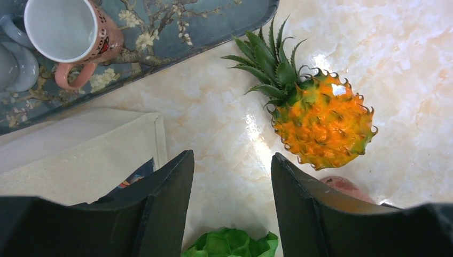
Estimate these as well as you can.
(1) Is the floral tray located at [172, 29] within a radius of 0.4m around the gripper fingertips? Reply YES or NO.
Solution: YES.
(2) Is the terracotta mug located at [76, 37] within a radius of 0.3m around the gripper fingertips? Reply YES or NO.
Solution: YES.
